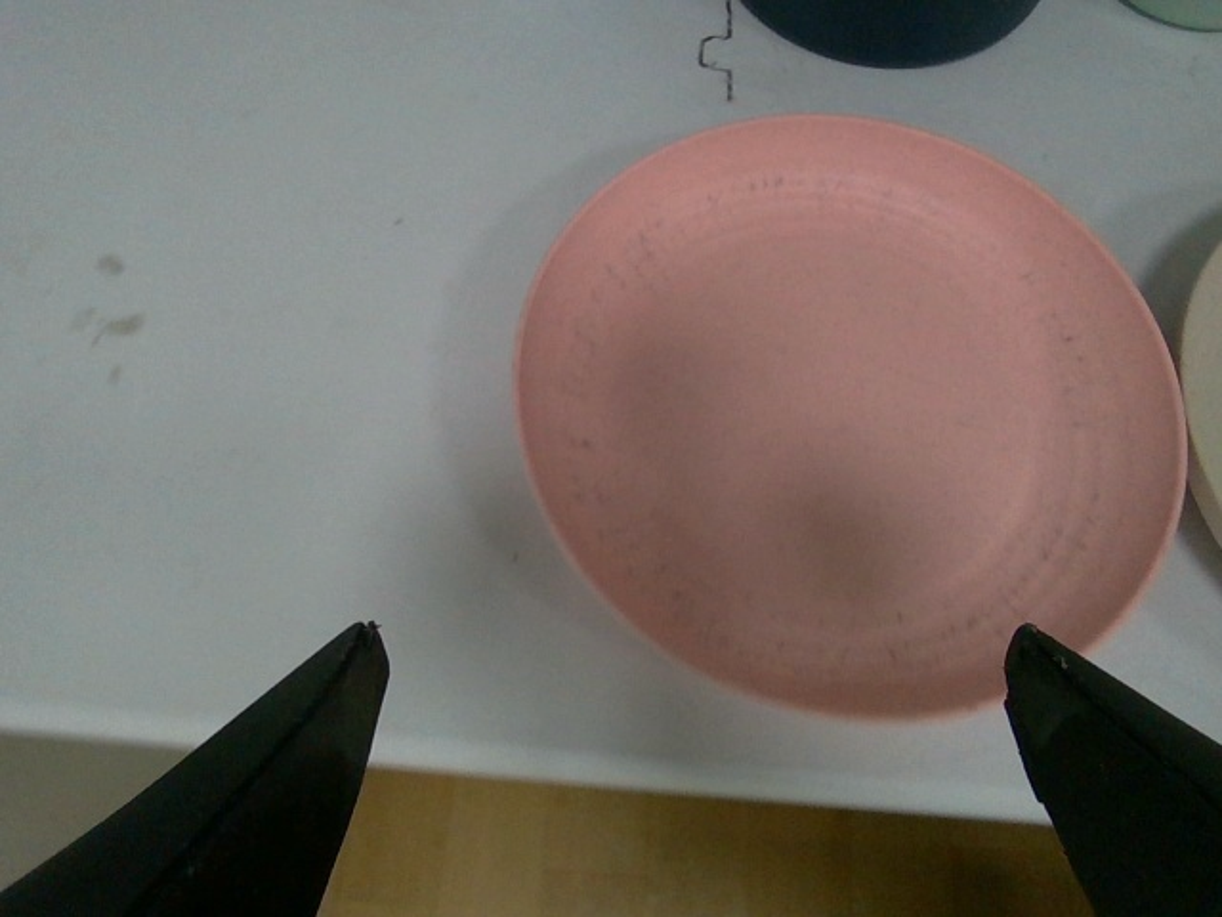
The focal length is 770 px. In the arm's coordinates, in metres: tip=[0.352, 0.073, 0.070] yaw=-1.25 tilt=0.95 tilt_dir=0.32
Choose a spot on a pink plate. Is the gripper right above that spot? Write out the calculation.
Pink plate: pixel (850, 411)
Going straight down, the gripper lands at: (629, 737)
Gap right in the picture ≈ 0.081 m
Gap up in the picture ≈ 0.113 m
Picture right, in the arm's axes = (cos(yaw), sin(yaw)) = (cos(-1.25), sin(-1.25)) = (0.315, -0.949)
Picture up, in the arm's axes = (-sin(yaw), cos(yaw)) = (0.949, 0.315)
Move = gap right × picture right + gap up × picture up = 0.081 × (0.315, -0.949) + 0.113 × (0.949, 0.315) = (0.133, -0.041) m
Goal = tip + move = (0.352, 0.073) + (0.133, -0.041) = (0.485, 0.032) m
Length of the move = √(0.133² + (-0.041)²) = 0.139 m
Lined up (within 0.02 m)? 0.139 ≥ 0.02, so no
